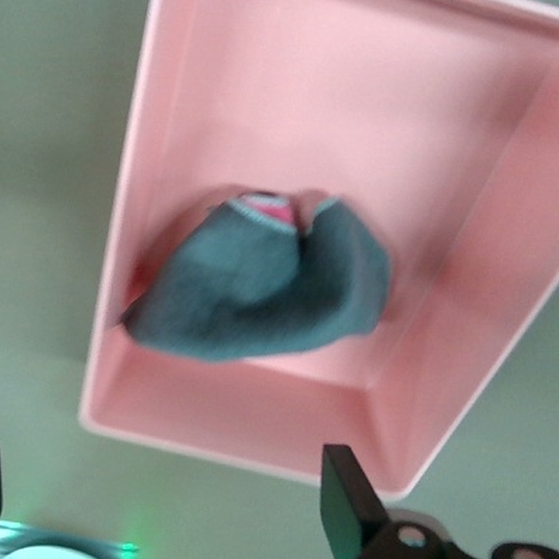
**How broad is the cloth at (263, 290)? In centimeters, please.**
10.8 cm

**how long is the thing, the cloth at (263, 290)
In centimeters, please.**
17.5 cm

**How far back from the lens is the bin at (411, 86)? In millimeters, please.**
343 mm

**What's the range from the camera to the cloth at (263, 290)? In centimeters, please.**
38.2 cm

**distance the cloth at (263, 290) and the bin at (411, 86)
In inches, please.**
6.4 in

